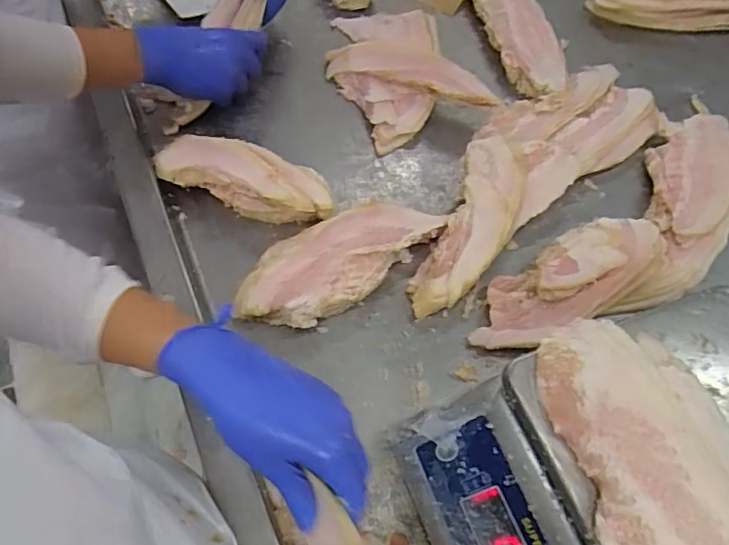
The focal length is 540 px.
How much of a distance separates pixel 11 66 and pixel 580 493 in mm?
518

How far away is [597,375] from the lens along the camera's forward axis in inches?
13.56

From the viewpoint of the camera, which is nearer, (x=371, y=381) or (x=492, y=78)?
(x=371, y=381)

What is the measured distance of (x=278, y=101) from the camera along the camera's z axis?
646 mm

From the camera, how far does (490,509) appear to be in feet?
1.19

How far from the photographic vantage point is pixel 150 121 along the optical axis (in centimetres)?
59.2

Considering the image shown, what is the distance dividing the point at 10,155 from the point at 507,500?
60.3cm

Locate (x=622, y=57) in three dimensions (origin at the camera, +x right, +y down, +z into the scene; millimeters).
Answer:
(322, -270, 712)

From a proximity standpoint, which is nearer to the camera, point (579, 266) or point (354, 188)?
point (579, 266)

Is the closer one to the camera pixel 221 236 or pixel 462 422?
pixel 462 422

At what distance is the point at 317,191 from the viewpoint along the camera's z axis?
0.53 m

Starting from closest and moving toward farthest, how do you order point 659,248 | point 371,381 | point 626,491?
1. point 626,491
2. point 371,381
3. point 659,248

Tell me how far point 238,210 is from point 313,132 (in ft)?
0.49

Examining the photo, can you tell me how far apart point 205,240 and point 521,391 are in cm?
33.1

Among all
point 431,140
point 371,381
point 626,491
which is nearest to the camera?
point 626,491

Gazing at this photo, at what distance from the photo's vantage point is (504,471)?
364 mm

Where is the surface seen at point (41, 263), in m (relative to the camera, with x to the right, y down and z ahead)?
(-0.190, -0.005, 0.307)

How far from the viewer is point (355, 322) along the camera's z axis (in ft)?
1.62

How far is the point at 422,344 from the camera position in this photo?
0.49 m

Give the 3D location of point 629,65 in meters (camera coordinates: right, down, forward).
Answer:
(0.326, -0.255, 0.701)

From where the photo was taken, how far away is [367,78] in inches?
24.94

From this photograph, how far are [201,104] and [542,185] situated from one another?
0.36 metres

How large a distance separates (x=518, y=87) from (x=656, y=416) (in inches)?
17.80
